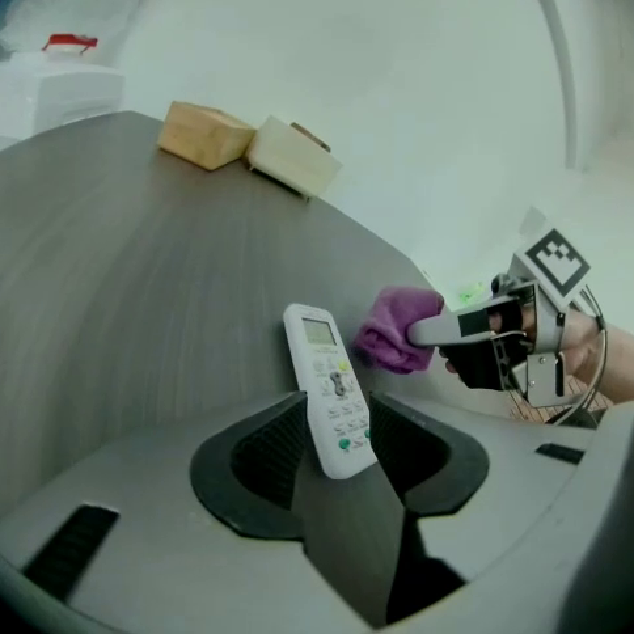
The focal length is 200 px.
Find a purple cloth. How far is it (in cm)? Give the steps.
Pixel: (400, 307)
Edge pixels: (388, 369), (406, 288)
Apparent size = √((406 − 388)² + (369 − 288)²) = 83 px
Actual size ≈ 8.9 cm
Depth = focal length × actual size ÷ apparent size = 200 × 8.9 ÷ 83 = 21.4 cm
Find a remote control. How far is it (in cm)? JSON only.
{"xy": [338, 414], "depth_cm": 11.8}
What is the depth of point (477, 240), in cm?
105.3
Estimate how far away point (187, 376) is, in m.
0.095
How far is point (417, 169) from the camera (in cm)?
62.7
